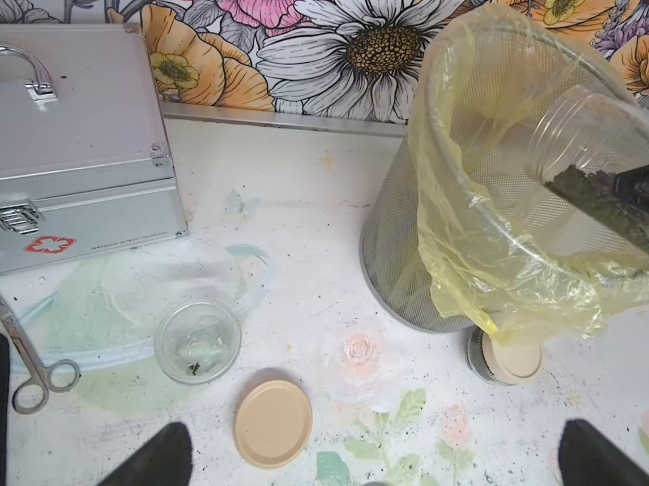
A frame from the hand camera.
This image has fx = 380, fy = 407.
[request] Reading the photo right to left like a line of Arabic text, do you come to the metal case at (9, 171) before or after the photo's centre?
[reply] After.
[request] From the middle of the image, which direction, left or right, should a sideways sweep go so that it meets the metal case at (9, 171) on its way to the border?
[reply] Left.
